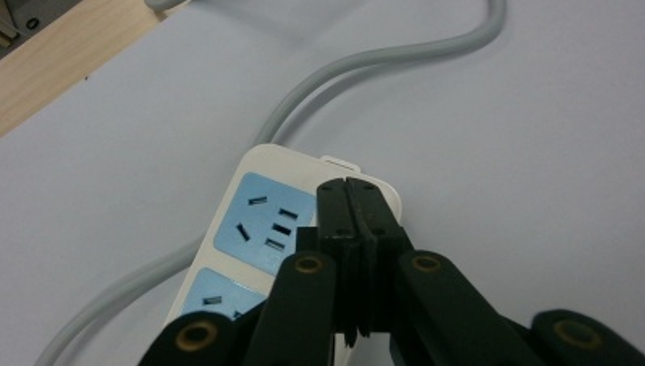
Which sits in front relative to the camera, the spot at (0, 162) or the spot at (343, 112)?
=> The spot at (343, 112).
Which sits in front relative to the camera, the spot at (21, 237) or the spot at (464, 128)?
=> The spot at (464, 128).
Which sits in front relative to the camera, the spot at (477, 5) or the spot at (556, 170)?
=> The spot at (556, 170).
